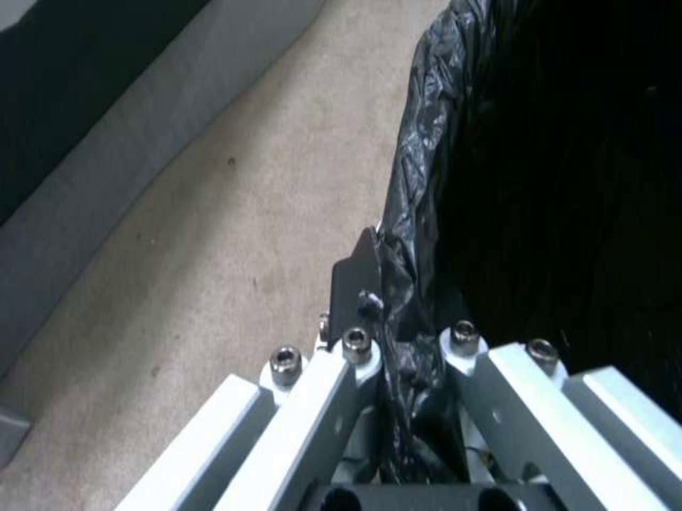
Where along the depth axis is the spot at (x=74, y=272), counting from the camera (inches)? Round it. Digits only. 26
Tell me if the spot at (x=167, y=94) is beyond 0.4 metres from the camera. yes
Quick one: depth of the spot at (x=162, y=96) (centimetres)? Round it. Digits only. 70
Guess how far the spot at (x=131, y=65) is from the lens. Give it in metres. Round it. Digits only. 0.56
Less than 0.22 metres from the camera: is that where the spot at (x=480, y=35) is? yes
